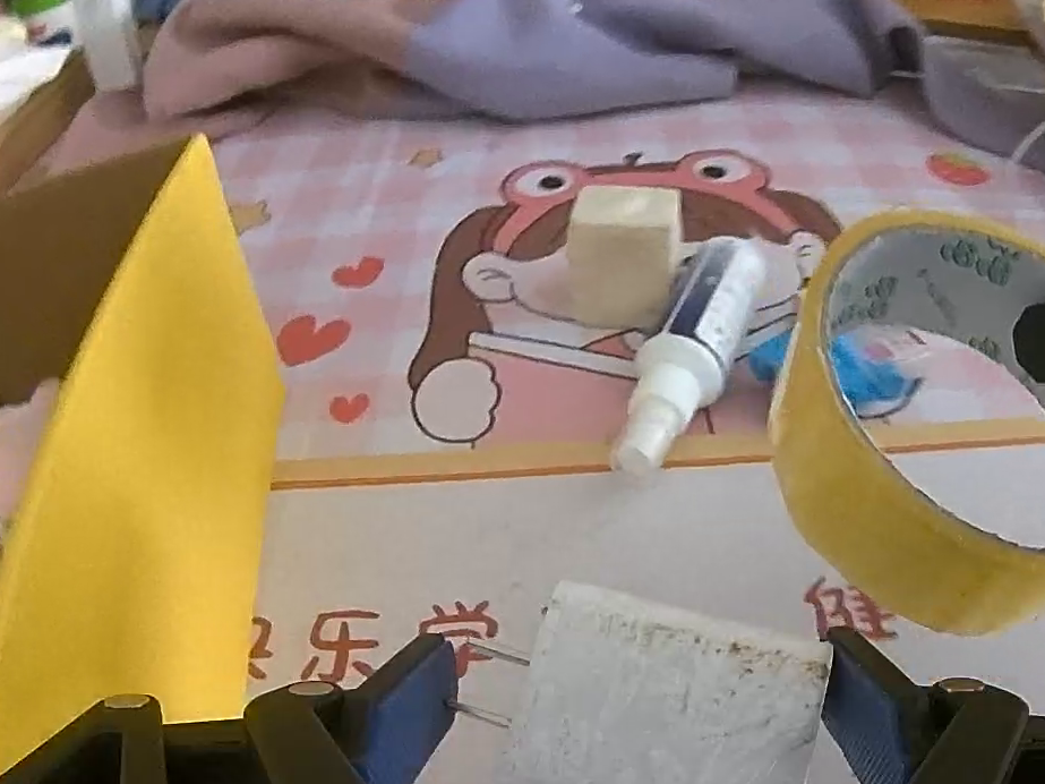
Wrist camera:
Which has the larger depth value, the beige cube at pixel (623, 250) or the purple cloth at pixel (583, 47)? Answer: purple cloth
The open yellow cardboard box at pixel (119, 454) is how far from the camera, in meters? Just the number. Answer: 0.169
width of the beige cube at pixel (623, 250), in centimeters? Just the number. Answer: 4.5
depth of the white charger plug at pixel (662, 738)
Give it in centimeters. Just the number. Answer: 12.3
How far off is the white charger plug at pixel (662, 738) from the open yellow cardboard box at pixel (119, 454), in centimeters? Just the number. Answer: 13.9
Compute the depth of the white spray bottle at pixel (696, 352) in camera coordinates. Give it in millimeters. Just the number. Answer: 289
